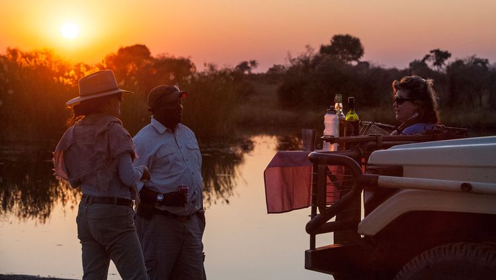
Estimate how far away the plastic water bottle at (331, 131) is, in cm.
580.9
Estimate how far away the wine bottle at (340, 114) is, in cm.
611.3
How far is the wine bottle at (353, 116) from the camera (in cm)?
601.2
